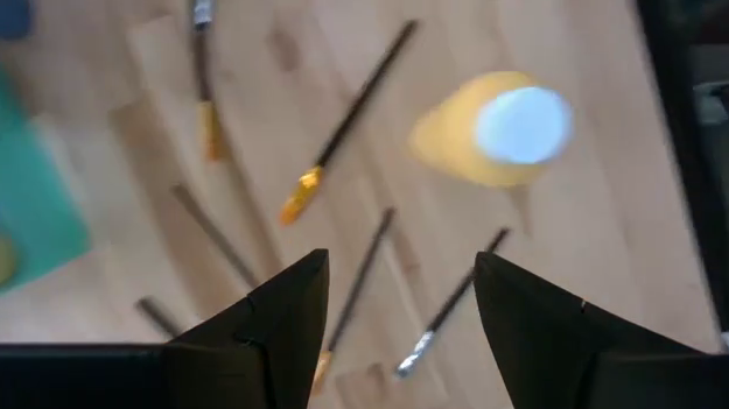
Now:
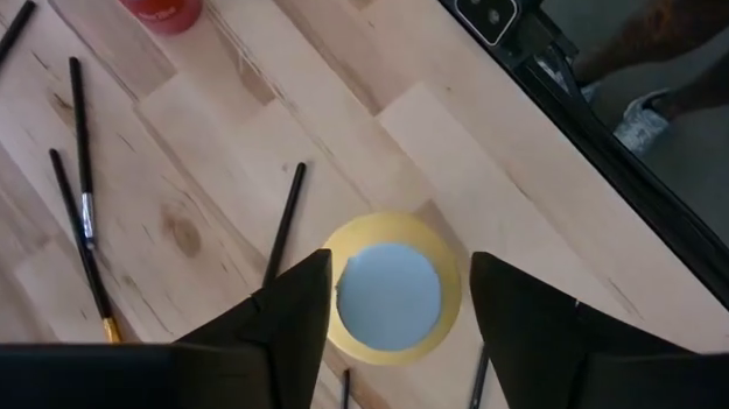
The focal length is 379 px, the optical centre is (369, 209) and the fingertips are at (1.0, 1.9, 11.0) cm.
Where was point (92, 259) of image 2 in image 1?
[202, 41]
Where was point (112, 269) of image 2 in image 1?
[218, 57]
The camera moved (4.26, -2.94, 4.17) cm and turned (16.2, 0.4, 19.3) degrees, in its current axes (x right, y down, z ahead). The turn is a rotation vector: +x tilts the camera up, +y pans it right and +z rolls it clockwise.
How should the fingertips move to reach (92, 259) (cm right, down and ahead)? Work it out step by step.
Same point in image 1: (202, 41)
Lens distortion: small
With the camera's turn undone = (202, 41) rotated by (-16.2, -0.4, -19.3) degrees = (182, 215)
Disparity in x = 182 - 92 = 90 px
Pixels from centre = 182 - 369 = -187 px
Depth = (focal length · move right - pixels from centre · move ahead) / disparity = (379 · 4.26 - (-187) · 4.17) / 90 = (1614.54 - (-779.79)) / 90 = 2394.33 / 90 = 26.6 cm
Right of the camera ≈ -19.7 cm
Down from the camera ≈ 3.5 cm
Offset = (right, down, depth) - fingertips = (-19.7, 3.5, 26.6) - (1.0, 1.9, 11.0) = (-20.7, 1.6, 15.6) cm
Between the fingers? no
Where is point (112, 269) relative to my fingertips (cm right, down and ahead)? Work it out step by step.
Same point in image 1: (218, 57)
Lens distortion: small
With the camera's turn undone = (218, 57) rotated by (-16.2, -0.4, -19.3) degrees = (200, 224)
Disparity in x = 200 - 112 = 88 px
Pixels from centre = 200 - 369 = -169 px
Depth = (focal length · move right - pixels from centre · move ahead) / disparity = (379 · 4.26 - (-169) · 4.17) / 88 = (1614.54 - (-704.73)) / 88 = 2319.27 / 88 = 26.4 cm
Right of the camera ≈ -18.1 cm
Down from the camera ≈ 4.3 cm
Offset = (right, down, depth) - fingertips = (-18.1, 4.3, 26.4) - (1.0, 1.9, 11.0) = (-19.1, 2.4, 15.4) cm
Between the fingers? no
